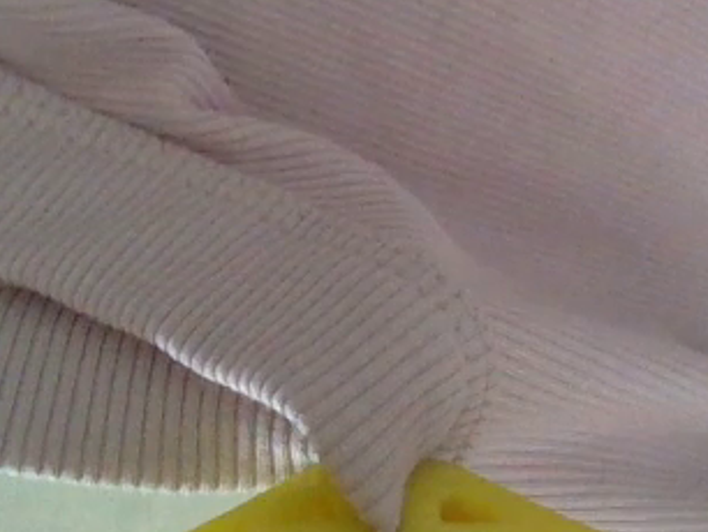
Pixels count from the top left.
Prompt: Say which is nearer to the lens: pixel 475,519 or pixel 220,98. Answer in a sentence.
Response: Pixel 475,519 sits closer.

Prompt: Distance from camera to pixel 702,82: does it exceed 20 centimetres?
Response: No.

Prompt: How far into the scene is pixel 21,54, counting from the camera? Tell me briefly.
Response: Looks like 10.9 centimetres.

Prompt: Estimate the camera's range to pixel 89,477. Tell me briefly.
Response: About 10.6 centimetres from the camera.

Prompt: distance camera pixel 274,394
Tell me briefly.
Response: 9.5 centimetres or so.

